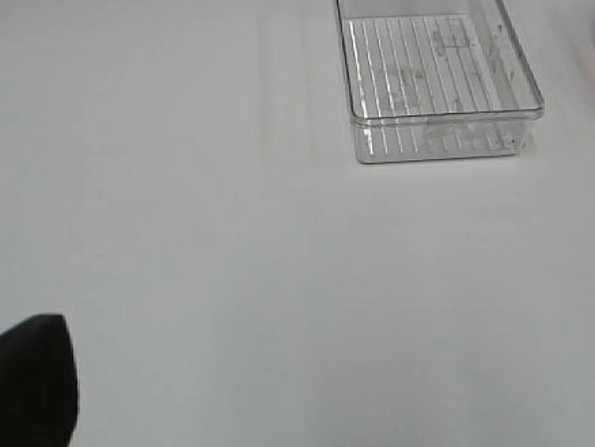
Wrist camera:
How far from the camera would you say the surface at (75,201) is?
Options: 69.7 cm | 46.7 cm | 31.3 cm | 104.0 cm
46.7 cm
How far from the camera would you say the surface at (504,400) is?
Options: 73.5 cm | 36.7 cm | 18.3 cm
36.7 cm
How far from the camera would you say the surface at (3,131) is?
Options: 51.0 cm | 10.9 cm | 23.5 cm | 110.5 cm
51.0 cm
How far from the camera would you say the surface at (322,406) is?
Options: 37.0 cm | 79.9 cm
37.0 cm
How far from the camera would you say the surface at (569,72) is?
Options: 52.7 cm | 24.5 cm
52.7 cm
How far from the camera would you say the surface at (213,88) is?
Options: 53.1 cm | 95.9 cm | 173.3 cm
53.1 cm
